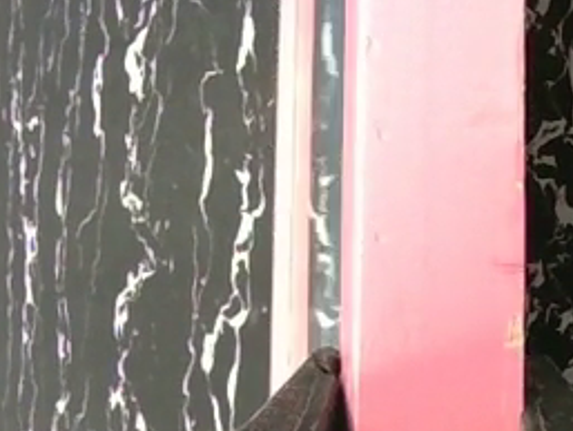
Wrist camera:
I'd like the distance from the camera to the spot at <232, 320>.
I'd say 504mm.

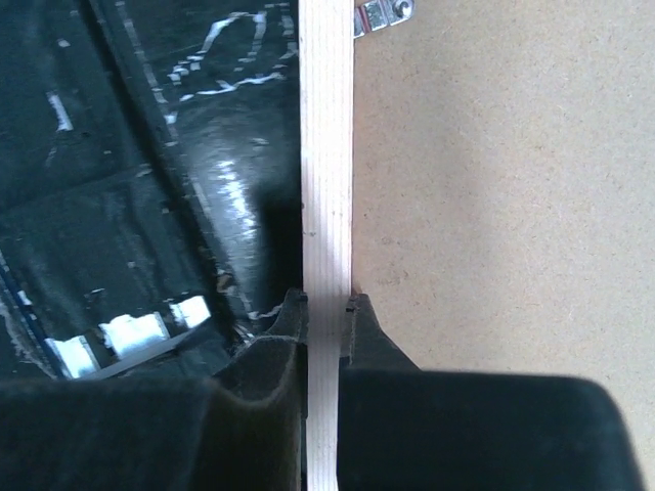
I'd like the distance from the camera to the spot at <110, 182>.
I'd say 156mm.

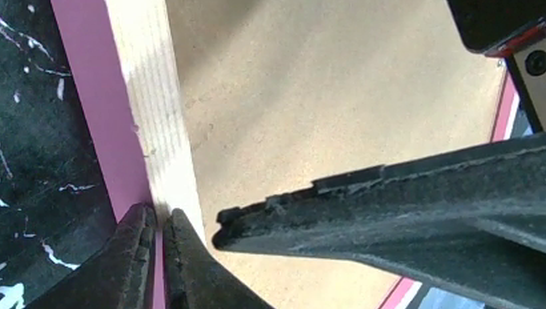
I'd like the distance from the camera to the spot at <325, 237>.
I'd say 92mm.

